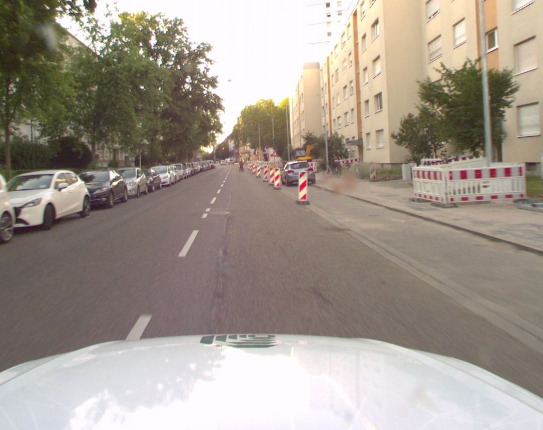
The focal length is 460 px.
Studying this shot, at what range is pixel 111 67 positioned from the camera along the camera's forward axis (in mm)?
28176

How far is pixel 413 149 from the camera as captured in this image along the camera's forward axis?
90.3 ft

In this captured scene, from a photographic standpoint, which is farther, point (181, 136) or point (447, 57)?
point (181, 136)

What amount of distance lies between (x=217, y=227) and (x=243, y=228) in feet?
2.03

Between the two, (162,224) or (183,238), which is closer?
(183,238)

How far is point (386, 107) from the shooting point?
1310 inches

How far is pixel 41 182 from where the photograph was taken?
44.5 feet

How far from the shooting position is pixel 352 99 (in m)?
45.4

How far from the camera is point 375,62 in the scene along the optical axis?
1426 inches

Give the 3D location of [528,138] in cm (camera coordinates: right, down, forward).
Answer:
(1109, -337, 2085)

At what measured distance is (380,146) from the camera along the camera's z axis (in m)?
35.6

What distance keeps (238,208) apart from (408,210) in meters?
5.30

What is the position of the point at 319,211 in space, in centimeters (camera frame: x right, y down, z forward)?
(138, -13, 1418)

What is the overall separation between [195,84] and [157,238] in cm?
4613

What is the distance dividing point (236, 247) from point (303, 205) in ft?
25.8

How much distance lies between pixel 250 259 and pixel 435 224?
5.09 metres

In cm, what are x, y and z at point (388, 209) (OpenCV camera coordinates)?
(334, -22, 1385)

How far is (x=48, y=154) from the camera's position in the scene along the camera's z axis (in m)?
28.4

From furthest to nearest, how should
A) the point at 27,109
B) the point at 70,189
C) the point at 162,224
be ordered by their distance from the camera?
the point at 27,109, the point at 70,189, the point at 162,224

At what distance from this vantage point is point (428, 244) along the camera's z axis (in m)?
8.39

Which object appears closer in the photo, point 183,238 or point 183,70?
point 183,238

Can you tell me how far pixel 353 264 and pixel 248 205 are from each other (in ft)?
30.3

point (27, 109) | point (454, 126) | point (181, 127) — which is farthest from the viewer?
point (181, 127)
